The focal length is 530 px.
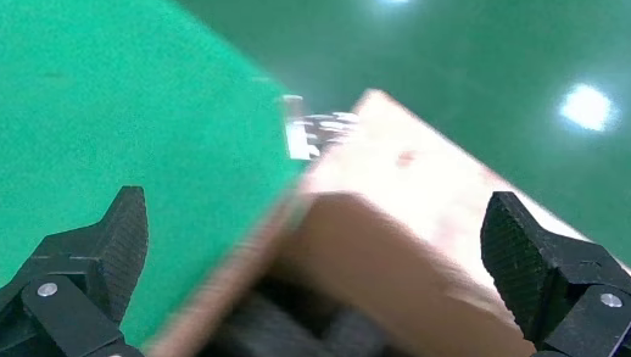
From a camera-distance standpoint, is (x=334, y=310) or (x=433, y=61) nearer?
(x=334, y=310)

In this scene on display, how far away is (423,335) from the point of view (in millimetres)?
387

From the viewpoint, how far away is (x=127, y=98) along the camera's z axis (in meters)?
0.504

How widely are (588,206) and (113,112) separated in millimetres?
482

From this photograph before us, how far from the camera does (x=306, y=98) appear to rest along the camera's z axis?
1.759 ft

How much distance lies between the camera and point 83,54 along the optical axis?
1.666ft

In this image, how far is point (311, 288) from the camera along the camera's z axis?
426 millimetres

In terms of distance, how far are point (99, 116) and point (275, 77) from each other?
0.579ft

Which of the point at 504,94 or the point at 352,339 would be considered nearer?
the point at 352,339

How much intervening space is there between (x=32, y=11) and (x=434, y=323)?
0.473 meters

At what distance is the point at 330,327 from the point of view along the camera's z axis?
0.408 meters

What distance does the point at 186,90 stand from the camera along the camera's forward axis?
51.7cm

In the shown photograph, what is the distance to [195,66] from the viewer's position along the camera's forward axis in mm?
525

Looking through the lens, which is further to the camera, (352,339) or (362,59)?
(362,59)

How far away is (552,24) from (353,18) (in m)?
0.230

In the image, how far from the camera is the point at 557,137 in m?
0.571

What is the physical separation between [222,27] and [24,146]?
0.225 metres

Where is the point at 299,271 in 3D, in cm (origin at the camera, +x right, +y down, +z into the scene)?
(-1.4, 7.3, 41.8)

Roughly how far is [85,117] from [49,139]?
39 mm

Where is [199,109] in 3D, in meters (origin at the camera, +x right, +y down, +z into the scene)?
(-0.114, -0.068, 0.514)

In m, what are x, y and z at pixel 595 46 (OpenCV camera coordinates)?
(0.314, -0.149, 0.614)
